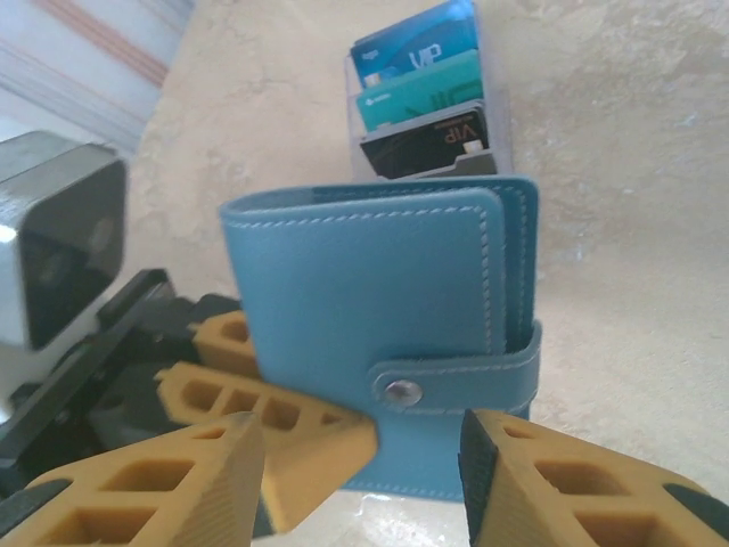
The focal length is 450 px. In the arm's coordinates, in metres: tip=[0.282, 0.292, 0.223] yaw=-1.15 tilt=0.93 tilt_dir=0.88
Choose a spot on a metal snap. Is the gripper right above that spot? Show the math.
Metal snap: pixel (400, 392)
Spot straight below the gripper: (439, 430)
Gap right in the picture ≈ -0.004 m
Gap up in the picture ≈ 0.010 m
Picture right, in the arm's axes = (cos(yaw), sin(yaw)) = (cos(-1.15), sin(-1.15)) = (0.408, -0.913)
Picture up, in the arm's axes = (-sin(yaw), cos(yaw)) = (0.913, 0.408)
Move = gap right * picture right + gap up * picture up = -0.004 * (0.408, -0.913) + 0.010 * (0.913, 0.408) = (0.007, 0.008) m
Goal = tip + move = (0.282, 0.292) + (0.007, 0.008) = (0.289, 0.300) m
Length of the move = sqrt(0.007^2 + 0.008^2) = 0.011 m
Lined up (within 0.02 m)? 0.011 < 0.02, so yes
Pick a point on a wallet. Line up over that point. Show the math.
Wallet: pixel (375, 308)
Spot straight below the gripper: (439, 430)
Gap right in the picture ≈ -0.003 m
Gap up in the picture ≈ 0.029 m
Picture right, in the arm's axes = (cos(yaw), sin(yaw)) = (cos(-1.15), sin(-1.15)) = (0.408, -0.913)
Picture up, in the arm's axes = (-sin(yaw), cos(yaw)) = (0.913, 0.408)
Move = gap right * picture right + gap up * picture up = -0.003 * (0.408, -0.913) + 0.029 * (0.913, 0.408) = (0.025, 0.015) m
Goal = tip + move = (0.282, 0.292) + (0.025, 0.015) = (0.307, 0.307) m
Length of the move = sqrt(0.025^2 + 0.015^2) = 0.029 m
Lined up to begin with (within 0.02 m)? 0.029 >= 0.02, so no
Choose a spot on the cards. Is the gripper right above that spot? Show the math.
Cards: pixel (418, 91)
Spot straight below the gripper: (439, 430)
Gap right in the picture ≈ -0.046 m
Gap up in the picture ≈ 0.216 m
Picture right, in the arm's axes = (cos(yaw), sin(yaw)) = (cos(-1.15), sin(-1.15)) = (0.408, -0.913)
Picture up, in the arm's axes = (-sin(yaw), cos(yaw)) = (0.913, 0.408)
Move = gap right * picture right + gap up * picture up = -0.046 * (0.408, -0.913) + 0.216 * (0.913, 0.408) = (0.178, 0.130) m
Goal = tip + move = (0.282, 0.292) + (0.178, 0.130) = (0.460, 0.422) m
Length of the move = sqrt(0.178^2 + 0.130^2) = 0.220 m
Lined up (within 0.02 m)? 0.220 >= 0.02, so no
